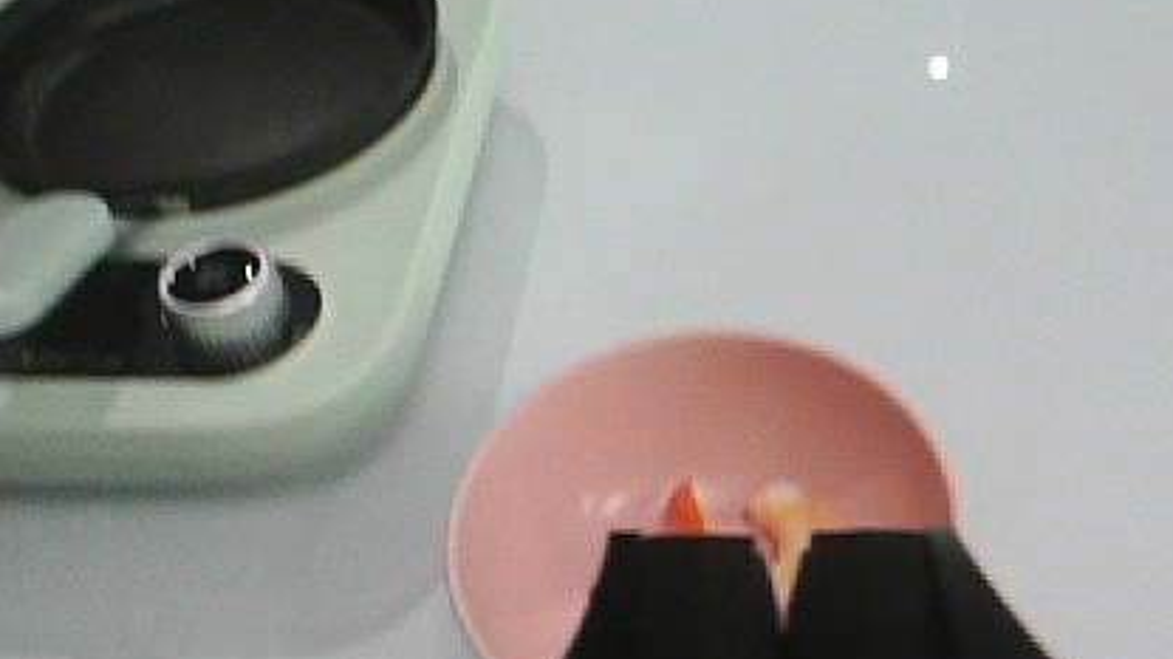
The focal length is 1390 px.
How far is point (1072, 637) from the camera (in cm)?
40.6
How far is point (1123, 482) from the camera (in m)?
0.444
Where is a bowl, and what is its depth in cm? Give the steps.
Pixel: (597, 507)
Edges: (450, 577), (887, 391)
Size in pixels = sqrt((887 - 450)**2 + (577 - 391)**2) = 475 px
Actual size ~ 13.1 cm
Distance from the camera = focal length * actual size / size in pixels = 1390 * 13.1 / 475 = 38.3 cm
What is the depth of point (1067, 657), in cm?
40.2
